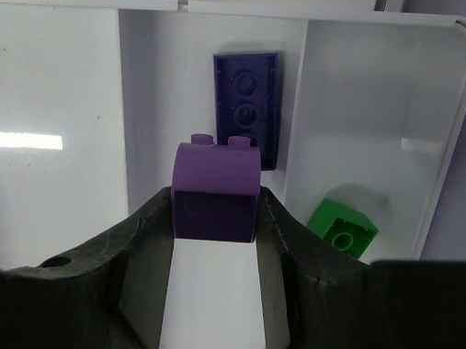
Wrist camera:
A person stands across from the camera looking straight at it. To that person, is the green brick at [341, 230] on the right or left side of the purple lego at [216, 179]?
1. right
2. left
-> 2
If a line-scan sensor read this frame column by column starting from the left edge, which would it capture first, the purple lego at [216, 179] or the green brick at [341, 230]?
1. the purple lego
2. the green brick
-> 1
